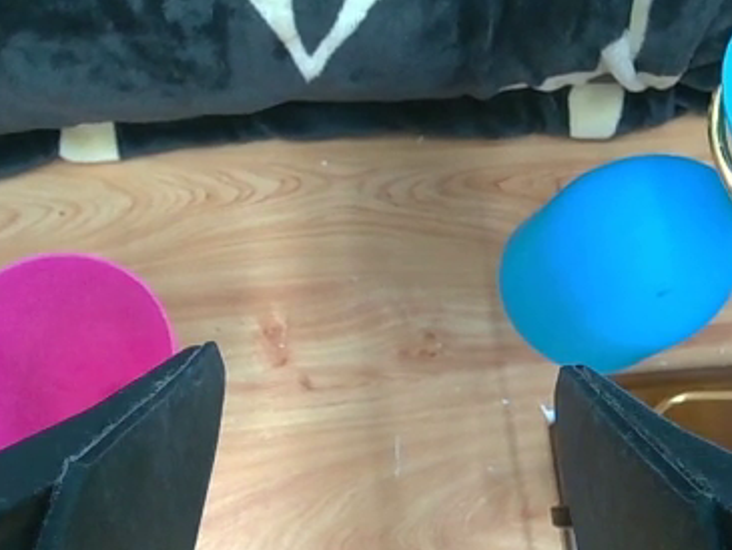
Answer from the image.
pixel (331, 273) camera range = 18.7 in.
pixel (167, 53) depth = 14.2 in.
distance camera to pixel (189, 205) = 18.9 in.
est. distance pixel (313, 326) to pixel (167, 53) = 7.0 in.
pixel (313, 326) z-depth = 18.3 in.
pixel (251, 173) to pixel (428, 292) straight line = 5.2 in.
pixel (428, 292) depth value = 18.8 in.
